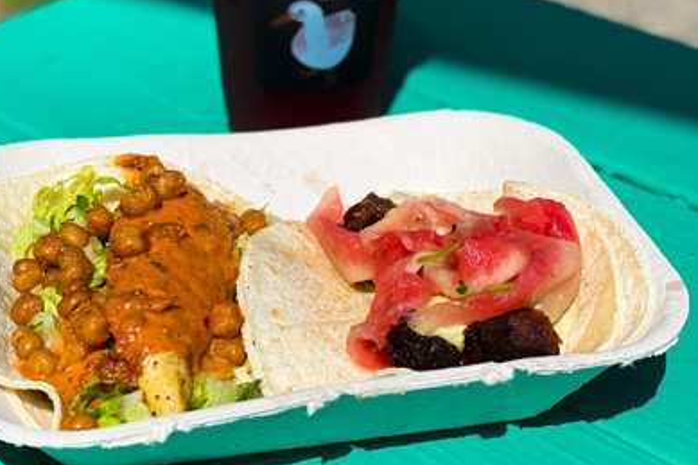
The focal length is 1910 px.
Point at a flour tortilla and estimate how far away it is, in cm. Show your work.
Position in the image: (332, 306)
Edge pixels: (246, 313), (648, 273)
Size in pixels = √((648 - 246)² + (313 - 273)²) = 404 px
Real size ≈ 12.0 cm
Distance from the camera = focal length × real size / size in pixels = 1910 × 12.0 / 404 = 56.7 cm
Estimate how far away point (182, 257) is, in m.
0.57
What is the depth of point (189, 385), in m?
0.53
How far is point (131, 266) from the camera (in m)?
0.56
